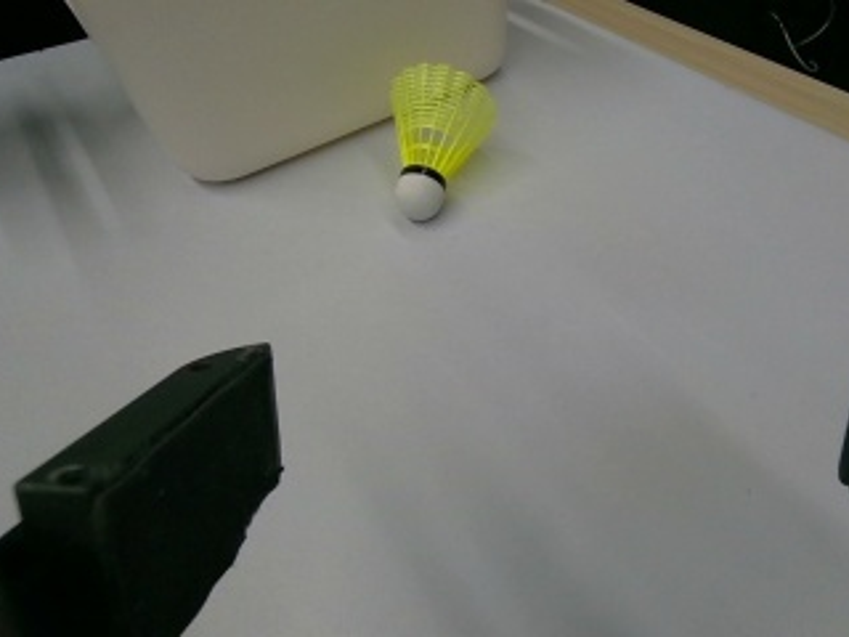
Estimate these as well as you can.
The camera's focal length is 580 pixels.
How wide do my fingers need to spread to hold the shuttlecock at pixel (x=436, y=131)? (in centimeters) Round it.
Just about 5 centimeters.
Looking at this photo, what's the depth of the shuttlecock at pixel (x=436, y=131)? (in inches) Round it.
Depth: 13 inches.
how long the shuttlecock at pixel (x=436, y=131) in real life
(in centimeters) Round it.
around 7 centimeters
